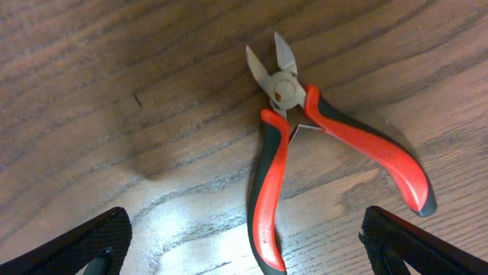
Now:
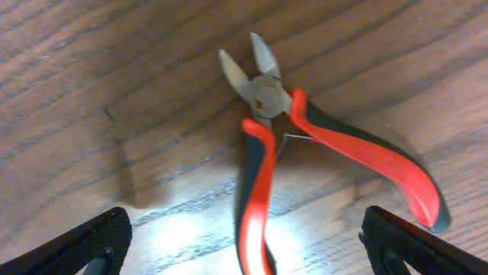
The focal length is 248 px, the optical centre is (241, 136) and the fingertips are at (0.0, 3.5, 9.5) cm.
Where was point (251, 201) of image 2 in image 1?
[265, 186]
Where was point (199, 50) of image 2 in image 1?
[224, 45]
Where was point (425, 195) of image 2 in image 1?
[416, 183]
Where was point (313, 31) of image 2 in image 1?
[327, 34]
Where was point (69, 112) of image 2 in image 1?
[101, 96]
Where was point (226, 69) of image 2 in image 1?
[250, 63]
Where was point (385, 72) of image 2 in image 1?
[388, 74]
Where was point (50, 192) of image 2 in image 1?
[78, 169]
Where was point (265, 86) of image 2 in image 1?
[284, 81]
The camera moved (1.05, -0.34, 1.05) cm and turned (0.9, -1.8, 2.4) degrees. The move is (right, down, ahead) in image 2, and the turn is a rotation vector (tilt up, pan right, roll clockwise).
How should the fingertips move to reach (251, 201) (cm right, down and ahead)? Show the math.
Same point in image 1: (265, 186)
Lens distortion: small
With the camera's turn undone = (265, 186) rotated by (-0.9, 1.8, -2.4) degrees = (275, 189)
Parallax in x = 275 - 251 = 24 px
Pixels from centre = 275 - 241 = 34 px
Depth = (focal length * move right - pixels from centre * move ahead) / parallax = (248 * 1.05 - 34 * 1.05) / 24 = (260.4 - 35.7) / 24 = 224.7 / 24 = 9.4 cm
Right of the camera = (x - centre x) * depth / focal length = (251 - 241) * 9.4 / 248 = 0.4 cm
Down from the camera = (y - centre y) * depth / focal length = (201 - 136) * 9.4 / 248 = 2.5 cm
From the fingertips = (right, down, depth) - fingertips = (0.4, 2.5, 9.4) - (0.0, 3.5, 9.5) = (0.4, -1.0, -0.1) cm
Between the fingers? maybe
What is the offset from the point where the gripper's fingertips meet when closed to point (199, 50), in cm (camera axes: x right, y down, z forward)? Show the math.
Same point in image 1: (224, 45)
Lens distortion: small
With the camera's turn undone = (224, 45) rotated by (-0.9, 1.8, -2.4) degrees = (228, 50)
Parallax in x = 228 - 199 = 29 px
Pixels from centre = 228 - 241 = -13 px
Depth = (focal length * move right - pixels from centre * move ahead) / parallax = (248 * 1.05 - (-13) * 1.05) / 29 = (260.4 - (-13.65)) / 29 = 274.05 / 29 = 9.5 cm
Right of the camera = (x - centre x) * depth / focal length = (199 - 241) * 9.5 / 248 = -1.6 cm
Down from the camera = (y - centre y) * depth / focal length = (50 - 136) * 9.5 / 248 = -3.3 cm
From the fingertips = (right, down, depth) - fingertips = (-1.6, -3.3, 9.5) - (0.0, 3.5, 9.5) = (-1.6, -6.8, 0.0) cm
Between the fingers? no
